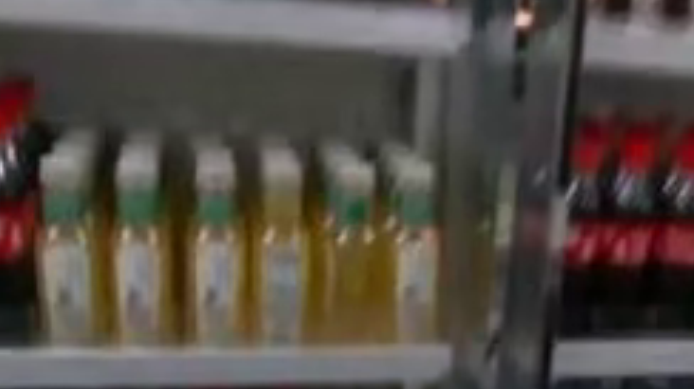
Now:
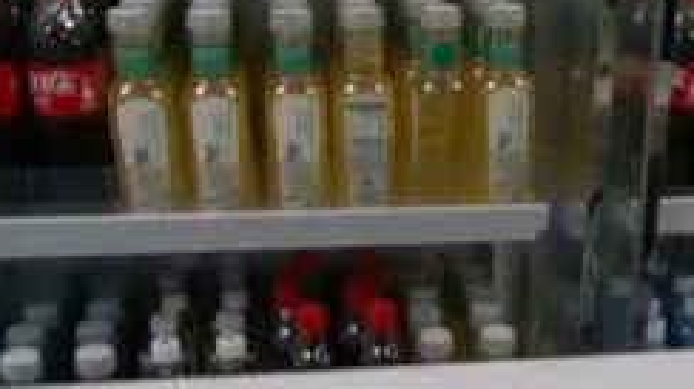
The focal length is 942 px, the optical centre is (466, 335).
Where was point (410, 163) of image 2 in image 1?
[323, 307]
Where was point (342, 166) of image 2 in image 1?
[258, 309]
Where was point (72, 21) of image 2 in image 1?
[4, 168]
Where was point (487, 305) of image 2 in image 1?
out of view
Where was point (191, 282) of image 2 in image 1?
out of view
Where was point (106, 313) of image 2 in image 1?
out of view
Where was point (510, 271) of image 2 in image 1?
out of view
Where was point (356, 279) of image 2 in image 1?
out of view
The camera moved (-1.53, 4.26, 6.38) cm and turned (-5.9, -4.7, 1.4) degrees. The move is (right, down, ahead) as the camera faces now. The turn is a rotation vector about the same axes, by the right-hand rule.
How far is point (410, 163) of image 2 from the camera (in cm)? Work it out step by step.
Same point in image 1: (323, 307)
Lens distortion: small
Without the rotation = (323, 307) rotated by (5.9, 4.7, -1.4) degrees = (399, 212)
Parallax in y = 212 - 163 = 49 px
Pixels from centre = 212 - 335 = -123 px
Depth = (focal length * move down - pixels from centre * move ahead) / parallax = (942 * 4.26 - (-123) * 6.38) / 49 = (4012.92 - (-784.74)) / 49 = 4797.66 / 49 = 97.9 cm
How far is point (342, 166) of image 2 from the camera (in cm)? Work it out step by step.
Same point in image 1: (258, 309)
Lens distortion: small
Without the rotation = (258, 309) rotated by (5.9, 4.7, -1.4) degrees = (335, 216)
Parallax in y = 216 - 166 = 50 px
Pixels from centre = 216 - 335 = -119 px
Depth = (focal length * move down - pixels from centre * move ahead) / parallax = (942 * 4.26 - (-119) * 6.38) / 50 = (4012.92 - (-759.22)) / 50 = 4772.14 / 50 = 95.4 cm
